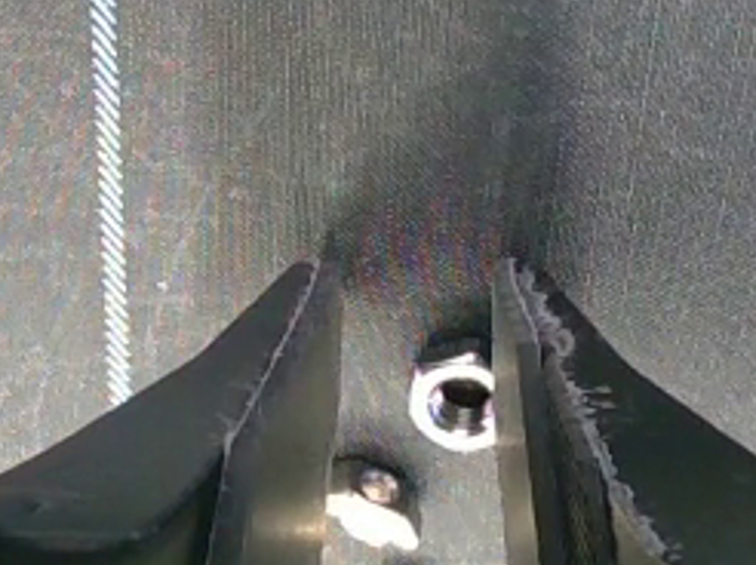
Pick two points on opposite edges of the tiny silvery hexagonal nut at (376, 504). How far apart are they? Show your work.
Actual span: about 1.1 cm
Endpoints: (363, 542), (388, 470)
Apparent span = sqrt((388 - 363)^2 + (542 - 470)^2) = 76 px
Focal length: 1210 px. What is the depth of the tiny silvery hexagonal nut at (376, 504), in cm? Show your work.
Distance = focal length * actual span / apparent span = 1210 * 1.1 / 76 = 17.5 cm
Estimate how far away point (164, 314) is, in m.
0.16
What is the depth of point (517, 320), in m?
0.12
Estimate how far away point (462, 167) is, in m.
0.14
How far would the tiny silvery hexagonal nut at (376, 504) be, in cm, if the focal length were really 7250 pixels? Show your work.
Distance = focal length * actual span / apparent span = 7250 * 1.1 / 76 = 104.9 cm
